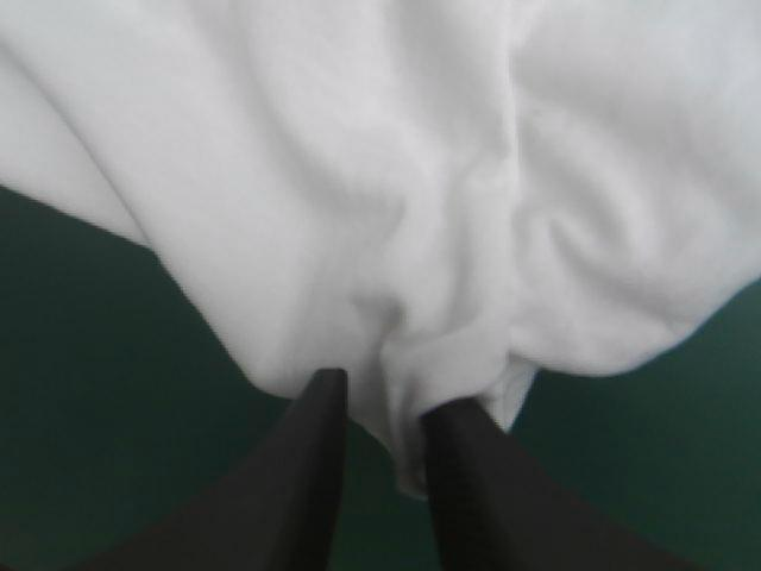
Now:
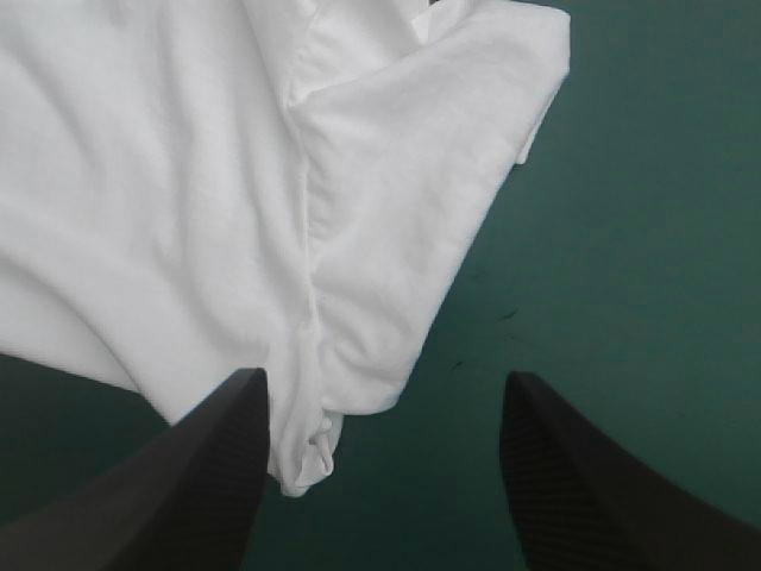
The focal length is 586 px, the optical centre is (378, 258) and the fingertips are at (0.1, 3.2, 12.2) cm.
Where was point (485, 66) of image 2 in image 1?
out of view
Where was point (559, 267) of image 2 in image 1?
out of view
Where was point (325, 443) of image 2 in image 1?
[498, 415]
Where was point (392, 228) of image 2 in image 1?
out of view
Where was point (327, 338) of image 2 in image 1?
[536, 201]
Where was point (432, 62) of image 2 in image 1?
out of view
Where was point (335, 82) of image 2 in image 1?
out of view
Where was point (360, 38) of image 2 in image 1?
out of view
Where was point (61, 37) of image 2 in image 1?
out of view
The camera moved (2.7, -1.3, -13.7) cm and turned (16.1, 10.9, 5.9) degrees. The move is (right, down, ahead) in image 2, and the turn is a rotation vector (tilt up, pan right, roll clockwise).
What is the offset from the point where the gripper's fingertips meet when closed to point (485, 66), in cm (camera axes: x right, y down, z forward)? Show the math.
In image 1: out of view, so can't triangulate
Depth ~ 24.0 cm
Right of the camera = (x - centre x) * depth / focal length = (485 - 378) * 24.0 / 586 = 4.4 cm
Down from the camera = (y - centre y) * depth / focal length = (66 - 258) * 24.0 / 586 = -7.9 cm
Offset = (right, down, depth) - fingertips = (4.4, -7.9, 24.0) - (0.1, 3.2, 12.2) = (4.3, -11.1, 11.8) cm
Would the fingertips close on that exact spot? no
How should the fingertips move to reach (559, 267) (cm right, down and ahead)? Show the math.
In image 1: out of view, so can't triangulate
Depth ~ 26.3 cm
Right of the camera = (x - centre x) * depth / focal length = (559 - 378) * 26.3 / 586 = 8.1 cm
Down from the camera = (y - centre y) * depth / focal length = (267 - 258) * 26.3 / 586 = 0.4 cm
Offset = (right, down, depth) - fingertips = (8.1, 0.4, 26.3) - (0.1, 3.2, 12.2) = (8.0, -2.8, 14.1) cm
Would the fingertips close on that exact spot? no
